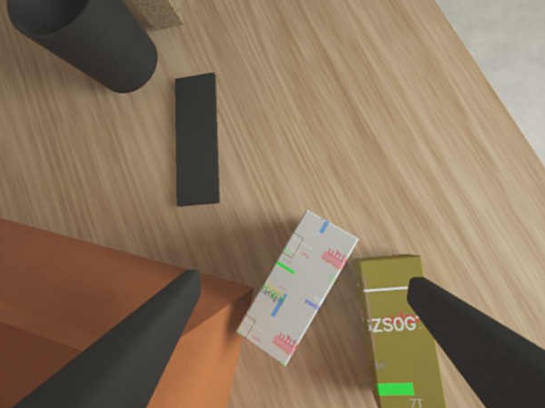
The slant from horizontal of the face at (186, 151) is 0 degrees.
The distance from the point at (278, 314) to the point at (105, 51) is 8.5 inches.
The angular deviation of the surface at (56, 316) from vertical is 1 degree.
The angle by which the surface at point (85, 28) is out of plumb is 3 degrees.
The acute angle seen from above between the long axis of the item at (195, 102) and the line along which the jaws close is 85 degrees.
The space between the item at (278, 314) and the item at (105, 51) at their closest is 7.3 inches.
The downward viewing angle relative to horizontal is 77 degrees.
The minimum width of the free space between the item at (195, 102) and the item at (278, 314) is 2.7 inches.
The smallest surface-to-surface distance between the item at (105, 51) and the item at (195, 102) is 1.0 inches.
